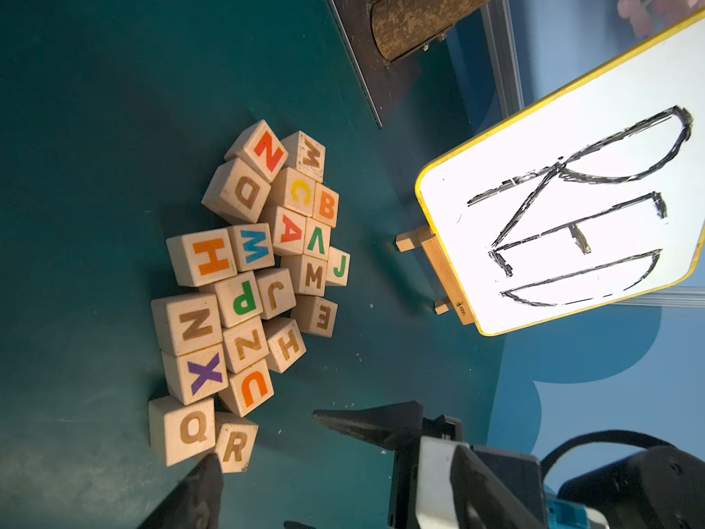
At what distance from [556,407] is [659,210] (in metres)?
0.583

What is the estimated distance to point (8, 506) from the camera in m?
0.126

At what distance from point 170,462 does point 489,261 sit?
1.315ft

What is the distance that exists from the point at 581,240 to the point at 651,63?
18.3cm

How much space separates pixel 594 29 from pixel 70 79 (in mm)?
640

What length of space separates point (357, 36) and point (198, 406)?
357mm

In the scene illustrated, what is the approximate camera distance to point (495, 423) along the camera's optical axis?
31.33 inches

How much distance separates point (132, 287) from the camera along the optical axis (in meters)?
0.170

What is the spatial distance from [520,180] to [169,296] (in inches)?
13.59

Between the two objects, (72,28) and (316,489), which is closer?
(72,28)

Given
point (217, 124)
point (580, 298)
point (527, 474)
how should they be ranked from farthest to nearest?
point (580, 298), point (217, 124), point (527, 474)

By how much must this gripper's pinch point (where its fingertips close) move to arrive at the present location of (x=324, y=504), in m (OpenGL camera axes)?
(-0.024, -0.179, -0.202)

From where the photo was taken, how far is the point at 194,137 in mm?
201

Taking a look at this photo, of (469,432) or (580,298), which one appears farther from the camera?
(469,432)

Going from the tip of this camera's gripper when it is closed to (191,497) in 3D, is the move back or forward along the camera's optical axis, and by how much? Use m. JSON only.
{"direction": "back", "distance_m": 0.023}

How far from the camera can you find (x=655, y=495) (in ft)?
0.475

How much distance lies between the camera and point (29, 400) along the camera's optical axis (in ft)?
0.440

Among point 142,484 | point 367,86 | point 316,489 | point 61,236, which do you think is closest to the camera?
point 61,236

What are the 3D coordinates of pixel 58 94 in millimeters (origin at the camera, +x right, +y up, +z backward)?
(-151, 81, -149)

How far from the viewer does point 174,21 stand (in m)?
0.194

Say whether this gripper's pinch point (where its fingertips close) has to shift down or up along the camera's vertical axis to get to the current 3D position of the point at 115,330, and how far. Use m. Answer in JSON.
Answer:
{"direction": "up", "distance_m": 0.021}

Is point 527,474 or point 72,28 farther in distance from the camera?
point 72,28

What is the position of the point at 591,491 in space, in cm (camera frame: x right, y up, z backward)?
(13.2, -11.8, -16.3)

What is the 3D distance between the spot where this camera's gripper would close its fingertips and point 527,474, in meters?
0.084

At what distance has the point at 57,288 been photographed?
14.4 cm

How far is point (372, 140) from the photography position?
35.8cm

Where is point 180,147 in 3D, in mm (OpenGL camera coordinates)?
(-114, 71, -194)
